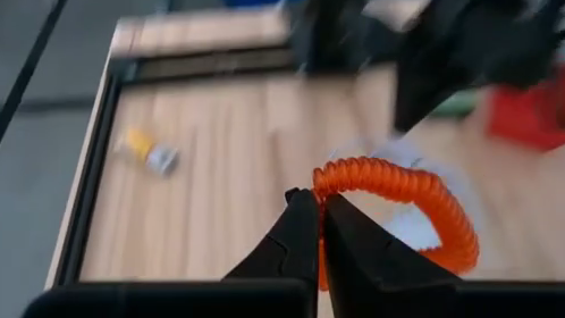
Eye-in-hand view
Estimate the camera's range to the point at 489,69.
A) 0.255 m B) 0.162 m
A
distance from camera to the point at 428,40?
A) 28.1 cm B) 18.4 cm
A
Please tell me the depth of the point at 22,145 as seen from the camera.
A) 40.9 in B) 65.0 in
B
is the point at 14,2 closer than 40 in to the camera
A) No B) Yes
A
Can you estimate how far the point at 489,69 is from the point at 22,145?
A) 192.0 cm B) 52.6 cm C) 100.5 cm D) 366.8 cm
A
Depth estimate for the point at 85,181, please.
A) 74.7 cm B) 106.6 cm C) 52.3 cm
C
